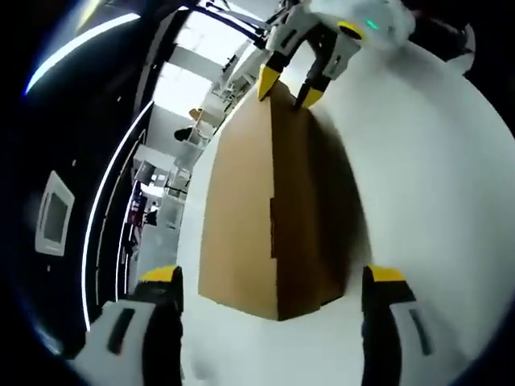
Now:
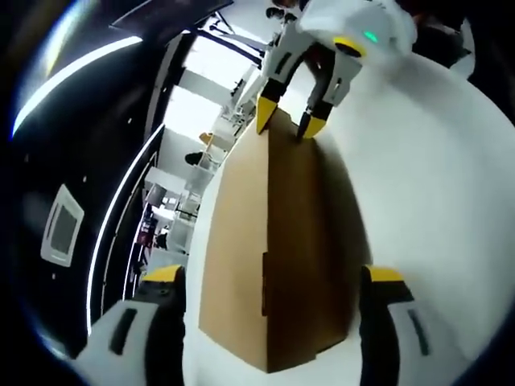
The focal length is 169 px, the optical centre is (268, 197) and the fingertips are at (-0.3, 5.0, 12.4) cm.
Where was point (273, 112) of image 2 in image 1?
[274, 82]
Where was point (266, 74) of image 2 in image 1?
[273, 46]
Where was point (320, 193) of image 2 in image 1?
[316, 160]
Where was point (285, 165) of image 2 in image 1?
[286, 129]
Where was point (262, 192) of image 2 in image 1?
[267, 156]
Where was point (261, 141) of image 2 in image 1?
[262, 107]
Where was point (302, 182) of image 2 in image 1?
[301, 147]
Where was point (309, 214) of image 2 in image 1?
[308, 176]
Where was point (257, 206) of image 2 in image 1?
[261, 170]
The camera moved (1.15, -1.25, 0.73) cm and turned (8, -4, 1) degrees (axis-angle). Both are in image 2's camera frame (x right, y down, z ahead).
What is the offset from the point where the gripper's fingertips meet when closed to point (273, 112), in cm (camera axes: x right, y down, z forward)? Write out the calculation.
In image 1: (274, 82)
Lens distortion: large, but it mostly cancels out here
With the camera's turn undone = (274, 82) rotated by (-8, 4, -1) degrees = (283, 113)
Shift in x = 283 - 273 = 10 px
Pixels from centre = 283 - 268 = 15 px
Depth = (focal length × move right - pixels from centre × move ahead) / shift = (169 × 1.15 - 15 × 0.73) / 10 = (194.35 - 10.95) / 10 = 183.4 / 10 = 18.3 cm
Right of the camera ≈ 0.6 cm
Down from the camera ≈ -10.0 cm
From the fingertips = (right, down, depth) - fingertips = (0.6, -10.0, 18.3) - (-0.3, 5.0, 12.4) = (0.9, -15.0, 5.9) cm
Between the fingers? no
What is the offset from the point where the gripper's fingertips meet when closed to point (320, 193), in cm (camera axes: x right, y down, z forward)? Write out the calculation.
In image 1: (316, 160)
Lens distortion: small
With the camera's turn undone = (316, 160) rotated by (-8, 4, -1) degrees = (327, 183)
Shift in y = 183 - 193 = -10 px
Pixels from centre = 183 - 197 = -14 px
Depth = (focal length × move down - pixels from centre × move ahead) / shift = (169 × (-1.25) - (-14) × 0.73) / (-10) = (-211.25 - (-10.22)) / (-10) = -201.03 / (-10) = 20.1 cm
Right of the camera ≈ 6.5 cm
Down from the camera ≈ -0.5 cm
From the fingertips = (right, down, depth) - fingertips = (6.5, -0.5, 20.1) - (-0.3, 5.0, 12.4) = (6.8, -5.5, 7.7) cm
Between the fingers? no
